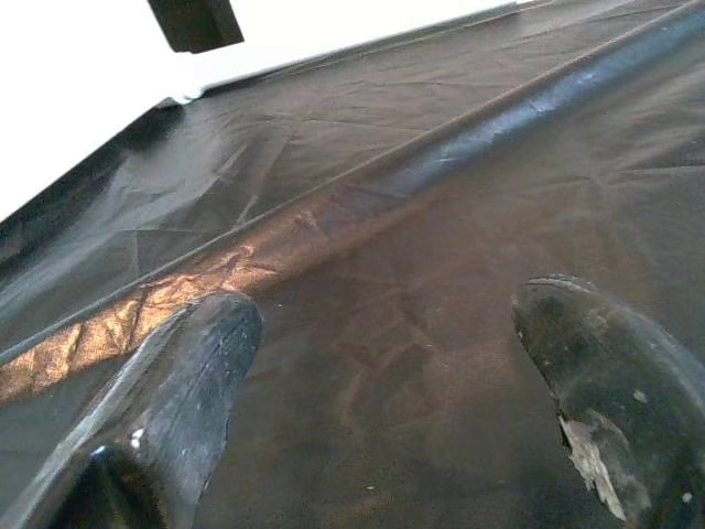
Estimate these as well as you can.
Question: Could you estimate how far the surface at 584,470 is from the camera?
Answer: 7.7 centimeters

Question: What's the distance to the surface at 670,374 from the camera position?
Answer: 6.1 centimeters

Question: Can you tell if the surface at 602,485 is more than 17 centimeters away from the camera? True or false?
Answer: False

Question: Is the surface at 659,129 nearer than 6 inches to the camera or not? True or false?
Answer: False

